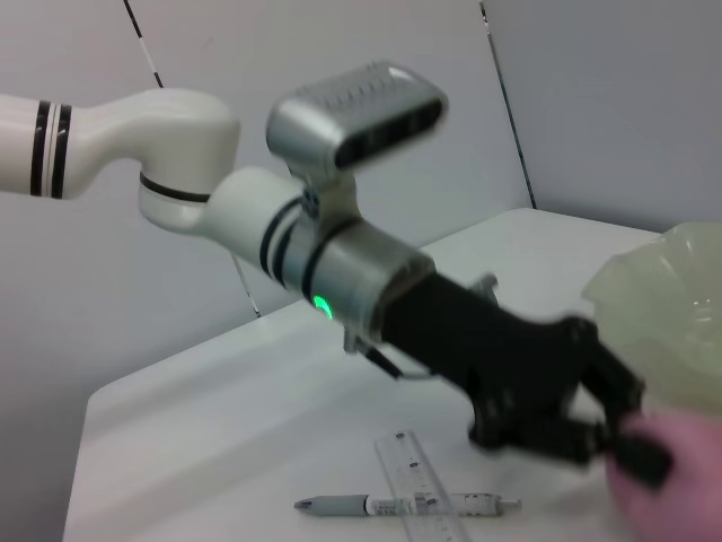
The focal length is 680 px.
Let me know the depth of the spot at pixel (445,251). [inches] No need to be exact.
About 34 in.
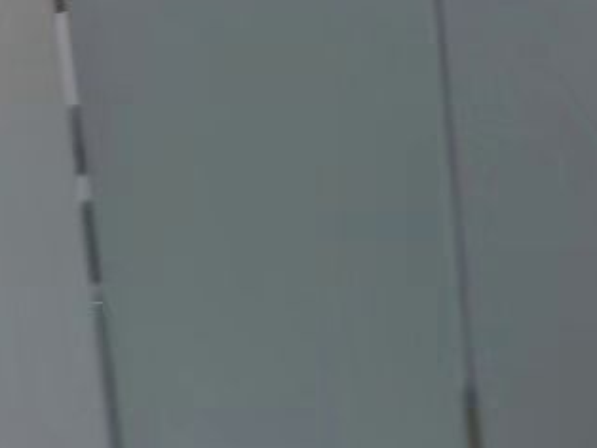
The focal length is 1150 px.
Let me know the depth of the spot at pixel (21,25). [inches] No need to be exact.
About 32 in.
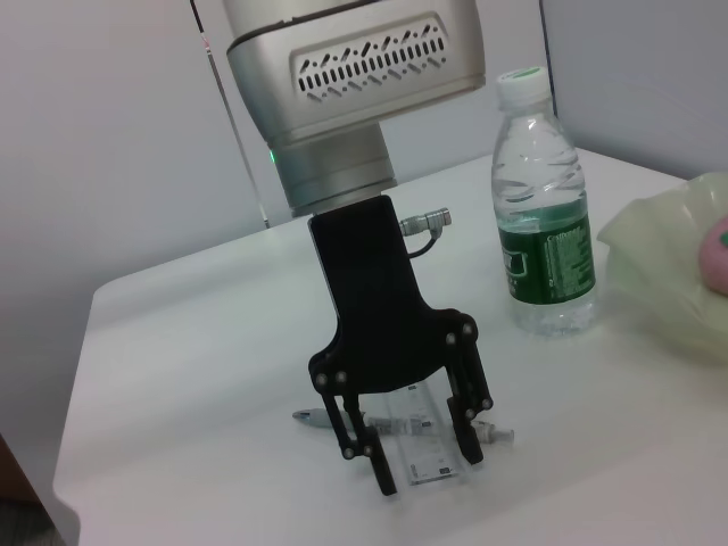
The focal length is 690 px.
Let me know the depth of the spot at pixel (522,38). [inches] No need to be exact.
About 35 in.
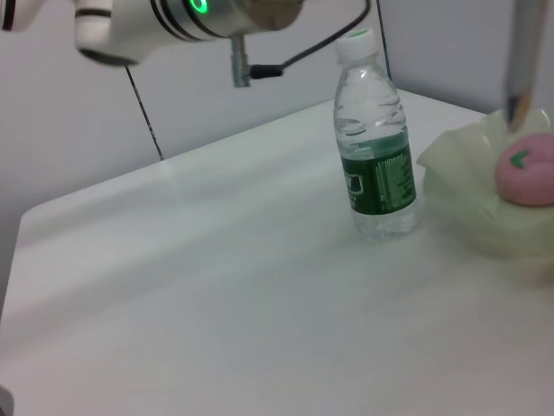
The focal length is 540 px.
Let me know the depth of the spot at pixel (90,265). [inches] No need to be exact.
About 24 in.
